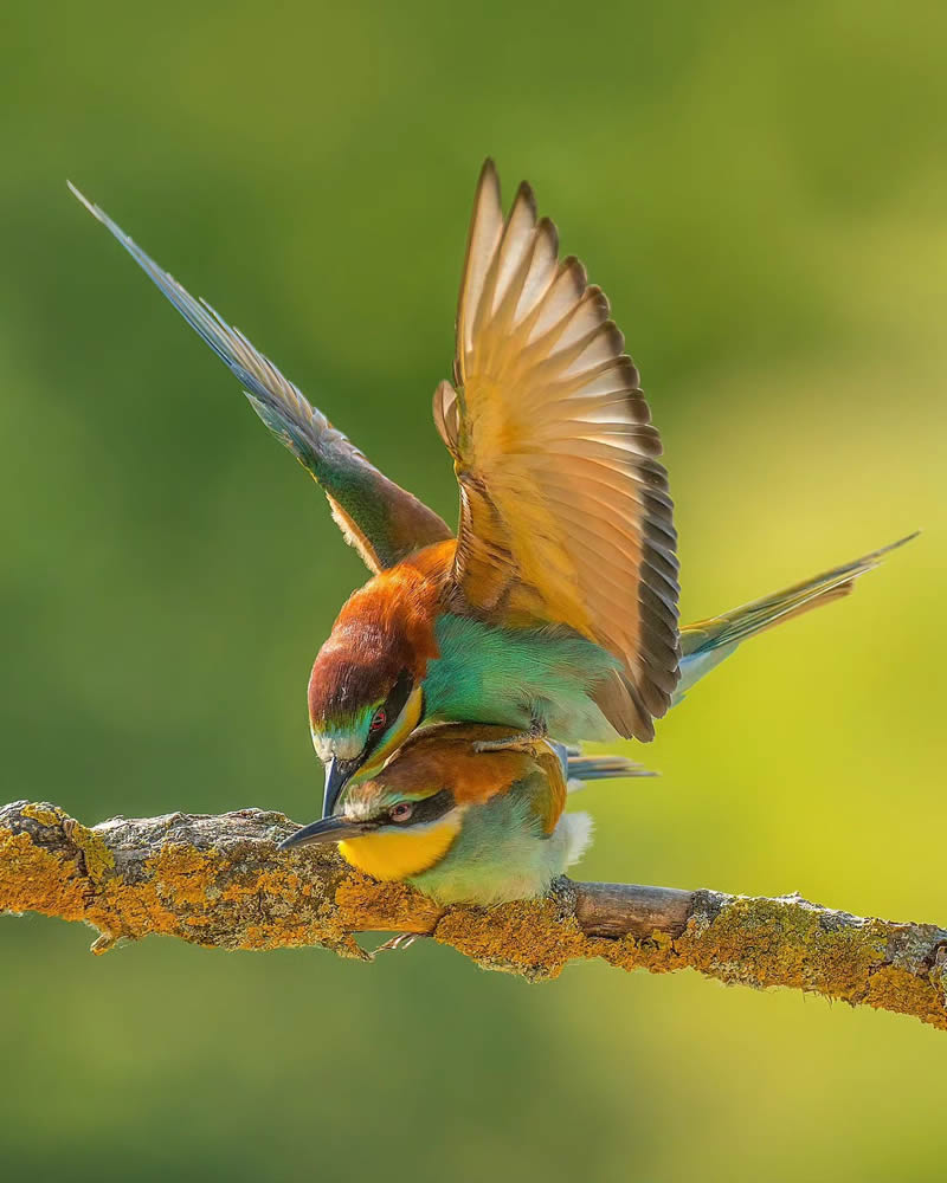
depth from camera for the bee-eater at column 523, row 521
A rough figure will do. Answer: Approximately 901 millimetres.
